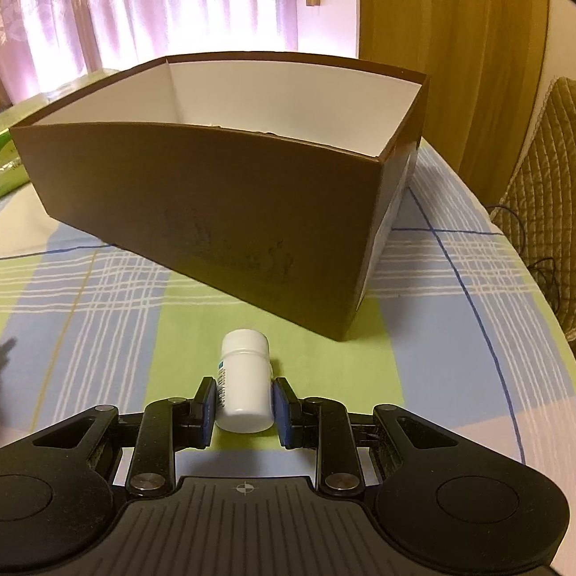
[request] What's the minimum gripper opening that fits around the small white bottle at pixel (244,410) (millimetres)?
[reply] I'd estimate 22 millimeters.
[request] Please report the distance between the lens and the box at pixel (258,174). Use millimetres.
[reply] The box at pixel (258,174) sits about 138 millimeters away.
[request] i need the depth for the small white bottle at pixel (244,410)
Use millimetres.
[reply] It's roughly 120 millimeters from the lens.
